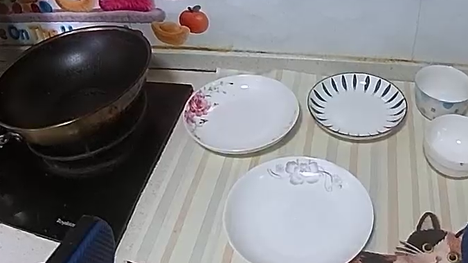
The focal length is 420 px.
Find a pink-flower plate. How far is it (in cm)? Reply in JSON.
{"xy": [241, 113], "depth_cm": 77.3}
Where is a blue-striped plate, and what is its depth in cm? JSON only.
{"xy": [358, 105], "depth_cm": 77.8}
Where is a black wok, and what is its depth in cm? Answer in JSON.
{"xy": [69, 84], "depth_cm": 72.1}
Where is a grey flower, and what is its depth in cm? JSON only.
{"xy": [298, 216], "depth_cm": 58.8}
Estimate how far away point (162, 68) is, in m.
0.89
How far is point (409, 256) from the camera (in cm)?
52.8
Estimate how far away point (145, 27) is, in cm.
85.1
